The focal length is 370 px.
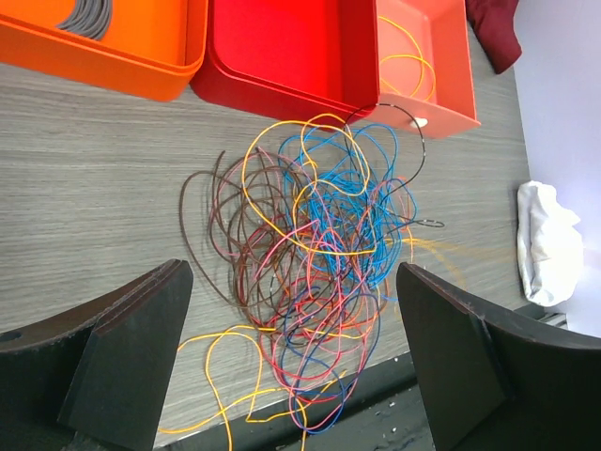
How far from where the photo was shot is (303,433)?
35.8 centimetres

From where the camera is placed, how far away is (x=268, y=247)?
35.3cm

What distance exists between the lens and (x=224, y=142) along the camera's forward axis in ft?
1.131

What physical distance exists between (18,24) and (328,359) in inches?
14.35

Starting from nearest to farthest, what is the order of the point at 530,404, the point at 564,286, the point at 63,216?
the point at 530,404 < the point at 63,216 < the point at 564,286

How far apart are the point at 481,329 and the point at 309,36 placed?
0.413 metres

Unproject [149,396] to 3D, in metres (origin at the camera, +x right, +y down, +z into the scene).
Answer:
(-0.046, 0.051, 0.110)

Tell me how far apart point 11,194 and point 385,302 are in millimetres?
372

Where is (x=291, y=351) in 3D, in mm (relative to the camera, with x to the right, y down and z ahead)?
(-10, 121, 360)

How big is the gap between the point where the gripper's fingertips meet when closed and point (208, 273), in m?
0.190

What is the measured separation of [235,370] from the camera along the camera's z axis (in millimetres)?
325

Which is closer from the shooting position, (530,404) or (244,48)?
(530,404)

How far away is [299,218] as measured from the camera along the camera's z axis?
377 millimetres

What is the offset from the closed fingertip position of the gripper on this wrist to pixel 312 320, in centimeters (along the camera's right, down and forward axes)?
(1.4, 7.6, 22.3)

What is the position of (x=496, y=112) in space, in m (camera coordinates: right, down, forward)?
(0.347, -0.205, 0.650)

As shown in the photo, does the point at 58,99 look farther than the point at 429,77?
No

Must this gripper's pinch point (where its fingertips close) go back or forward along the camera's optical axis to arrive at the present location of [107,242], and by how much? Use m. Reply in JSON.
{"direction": "forward", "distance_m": 0.130}

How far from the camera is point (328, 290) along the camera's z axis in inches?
15.25

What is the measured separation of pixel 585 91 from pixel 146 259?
2.562 feet

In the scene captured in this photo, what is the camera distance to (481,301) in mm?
101

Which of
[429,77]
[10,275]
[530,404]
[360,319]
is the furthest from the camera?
[429,77]

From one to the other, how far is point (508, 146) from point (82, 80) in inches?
26.17

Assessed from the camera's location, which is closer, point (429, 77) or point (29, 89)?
point (29, 89)

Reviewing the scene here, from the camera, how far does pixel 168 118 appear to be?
1.041ft

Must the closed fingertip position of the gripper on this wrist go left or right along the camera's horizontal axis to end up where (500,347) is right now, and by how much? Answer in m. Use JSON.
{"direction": "right", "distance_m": 0.044}

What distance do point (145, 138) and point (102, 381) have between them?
10.24 inches

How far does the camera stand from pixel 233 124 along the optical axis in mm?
352
